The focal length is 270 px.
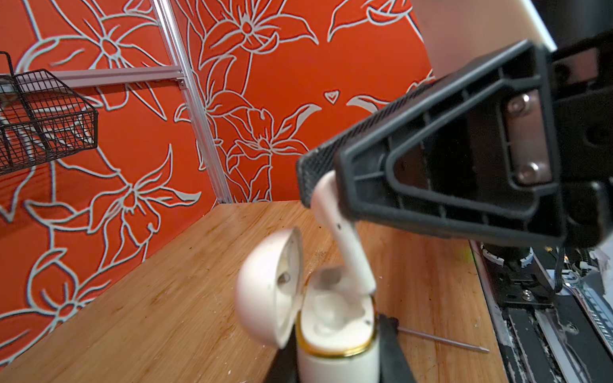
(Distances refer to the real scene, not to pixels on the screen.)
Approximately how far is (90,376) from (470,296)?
21.25 inches

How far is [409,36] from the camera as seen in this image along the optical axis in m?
0.59

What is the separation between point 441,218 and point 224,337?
1.381 ft

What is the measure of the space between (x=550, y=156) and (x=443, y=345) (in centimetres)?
30.7

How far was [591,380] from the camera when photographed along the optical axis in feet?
0.78

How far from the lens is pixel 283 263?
0.258 feet

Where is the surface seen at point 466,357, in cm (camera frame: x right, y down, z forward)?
(18.1, 17.5, 29.0)

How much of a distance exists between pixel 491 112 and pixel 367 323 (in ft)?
0.24

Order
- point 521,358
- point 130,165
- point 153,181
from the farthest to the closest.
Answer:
point 153,181 → point 130,165 → point 521,358

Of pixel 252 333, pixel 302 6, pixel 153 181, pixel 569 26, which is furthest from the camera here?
pixel 153 181

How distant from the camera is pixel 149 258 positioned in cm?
69.2

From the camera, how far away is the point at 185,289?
54.4 cm

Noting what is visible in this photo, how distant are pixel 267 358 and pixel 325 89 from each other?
0.58 metres

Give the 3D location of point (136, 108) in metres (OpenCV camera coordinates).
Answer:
(-0.422, -0.198, 0.717)

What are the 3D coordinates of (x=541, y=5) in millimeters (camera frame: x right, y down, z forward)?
(131, -97, 129)

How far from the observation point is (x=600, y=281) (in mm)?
319

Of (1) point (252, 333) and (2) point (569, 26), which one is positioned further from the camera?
(2) point (569, 26)

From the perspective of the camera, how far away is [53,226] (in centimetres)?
57.2

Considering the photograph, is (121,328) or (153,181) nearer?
(121,328)

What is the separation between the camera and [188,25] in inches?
30.59

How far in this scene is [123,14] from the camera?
689mm

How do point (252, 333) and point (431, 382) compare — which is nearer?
point (252, 333)
